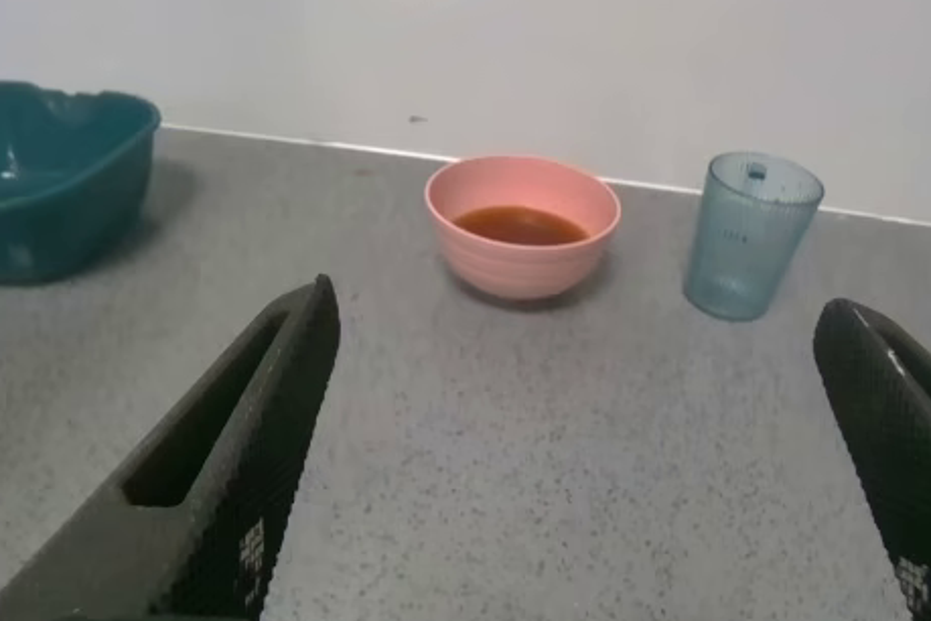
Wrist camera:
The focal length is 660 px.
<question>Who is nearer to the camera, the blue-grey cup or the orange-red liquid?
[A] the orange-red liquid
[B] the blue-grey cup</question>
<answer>[B]</answer>
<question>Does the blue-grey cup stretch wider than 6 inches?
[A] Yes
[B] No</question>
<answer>[B]</answer>
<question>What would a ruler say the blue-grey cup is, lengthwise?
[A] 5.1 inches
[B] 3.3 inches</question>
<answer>[A]</answer>
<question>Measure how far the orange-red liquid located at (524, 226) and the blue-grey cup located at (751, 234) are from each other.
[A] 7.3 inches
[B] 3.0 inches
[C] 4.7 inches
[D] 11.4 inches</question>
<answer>[A]</answer>
